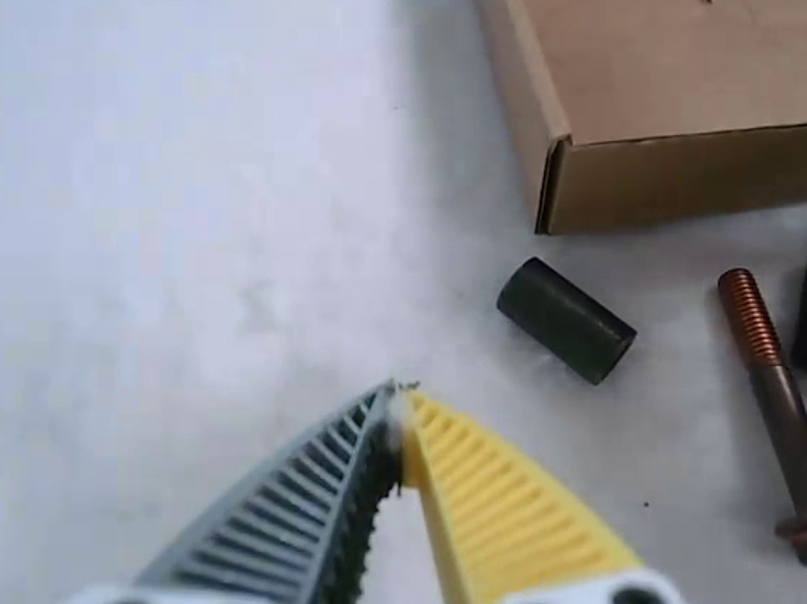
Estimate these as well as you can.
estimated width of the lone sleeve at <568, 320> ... 1.9 centimetres
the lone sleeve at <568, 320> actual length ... 3.7 centimetres
